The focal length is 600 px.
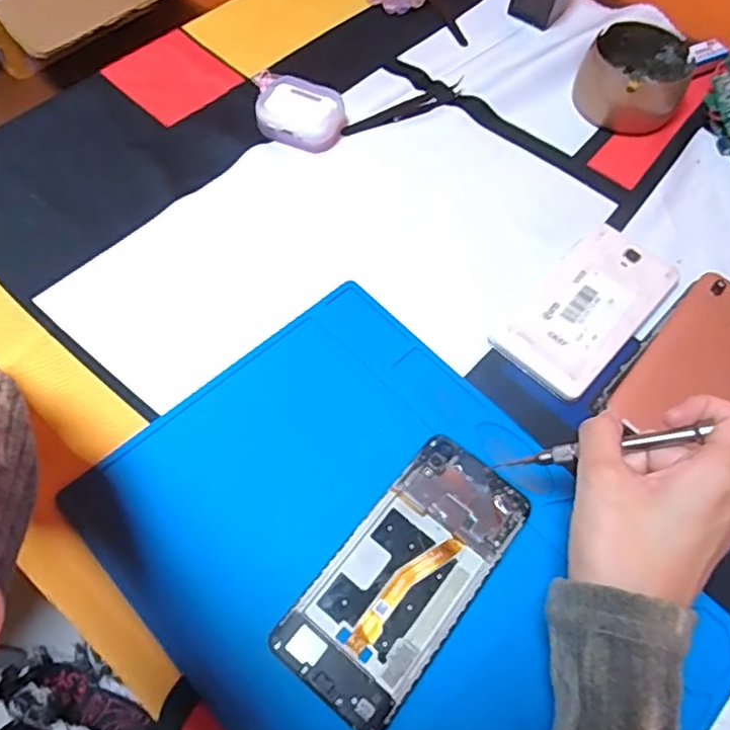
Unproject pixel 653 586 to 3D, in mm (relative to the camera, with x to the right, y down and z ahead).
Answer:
(115, 89, 239)

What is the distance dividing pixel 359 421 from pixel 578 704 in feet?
0.626

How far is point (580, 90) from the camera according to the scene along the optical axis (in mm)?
510

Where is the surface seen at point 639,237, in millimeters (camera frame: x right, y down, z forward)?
(210, -98, 458)

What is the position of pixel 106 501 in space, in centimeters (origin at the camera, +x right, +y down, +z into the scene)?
(-14.7, 7.8, 34.2)

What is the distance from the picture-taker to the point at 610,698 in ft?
0.745

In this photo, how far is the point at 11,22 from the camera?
894mm

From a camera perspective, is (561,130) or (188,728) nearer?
(188,728)

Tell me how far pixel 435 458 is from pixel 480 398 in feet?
0.181

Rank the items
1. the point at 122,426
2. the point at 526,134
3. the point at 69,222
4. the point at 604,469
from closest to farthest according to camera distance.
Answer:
1. the point at 604,469
2. the point at 122,426
3. the point at 69,222
4. the point at 526,134

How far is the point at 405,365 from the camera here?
1.280 ft

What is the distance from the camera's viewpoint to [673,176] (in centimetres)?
48.8

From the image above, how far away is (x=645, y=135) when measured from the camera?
0.510m

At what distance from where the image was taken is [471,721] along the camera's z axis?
29.4 cm

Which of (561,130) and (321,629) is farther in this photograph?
(561,130)

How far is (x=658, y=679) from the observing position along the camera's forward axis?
23.0 centimetres

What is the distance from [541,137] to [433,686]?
42.5cm

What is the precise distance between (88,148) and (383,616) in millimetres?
412

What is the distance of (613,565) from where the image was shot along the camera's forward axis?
0.242 meters

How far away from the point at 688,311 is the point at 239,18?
48.4 cm

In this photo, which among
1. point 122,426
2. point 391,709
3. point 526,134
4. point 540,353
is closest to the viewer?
point 391,709

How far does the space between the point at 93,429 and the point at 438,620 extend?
22.5cm

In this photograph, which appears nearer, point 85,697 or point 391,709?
point 391,709
